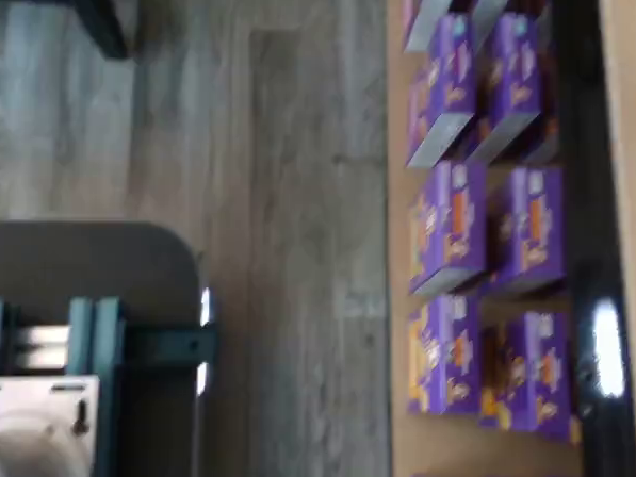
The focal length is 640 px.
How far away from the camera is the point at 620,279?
33.2 cm

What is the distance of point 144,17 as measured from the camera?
1.14 m

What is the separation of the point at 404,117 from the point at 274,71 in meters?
0.25

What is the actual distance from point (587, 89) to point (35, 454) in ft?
1.62

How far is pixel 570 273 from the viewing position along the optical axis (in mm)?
382

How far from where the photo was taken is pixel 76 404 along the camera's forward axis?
0.59 m

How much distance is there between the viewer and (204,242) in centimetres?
104.8

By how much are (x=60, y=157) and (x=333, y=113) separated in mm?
462

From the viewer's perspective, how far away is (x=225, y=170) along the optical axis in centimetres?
108.2

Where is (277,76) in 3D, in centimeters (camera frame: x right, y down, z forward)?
(-7.1, -28.3, 113.2)

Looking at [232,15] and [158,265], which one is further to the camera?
[232,15]

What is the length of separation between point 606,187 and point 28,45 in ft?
3.45

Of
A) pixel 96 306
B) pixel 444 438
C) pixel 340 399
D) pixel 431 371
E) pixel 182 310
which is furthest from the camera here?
pixel 340 399

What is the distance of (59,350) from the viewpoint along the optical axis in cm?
65.5

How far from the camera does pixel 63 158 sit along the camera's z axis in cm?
106.8

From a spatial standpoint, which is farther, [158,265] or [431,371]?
[431,371]

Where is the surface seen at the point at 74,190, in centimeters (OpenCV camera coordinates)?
(-39.7, -7.9, 105.5)

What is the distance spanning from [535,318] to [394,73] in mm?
499

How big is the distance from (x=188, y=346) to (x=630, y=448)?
1.454ft

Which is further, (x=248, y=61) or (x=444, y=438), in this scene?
(x=248, y=61)

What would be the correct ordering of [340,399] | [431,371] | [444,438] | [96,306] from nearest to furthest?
1. [96,306]
2. [431,371]
3. [444,438]
4. [340,399]

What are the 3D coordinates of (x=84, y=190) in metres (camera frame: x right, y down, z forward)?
(-0.380, -0.079, 1.056)

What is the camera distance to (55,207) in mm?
1046
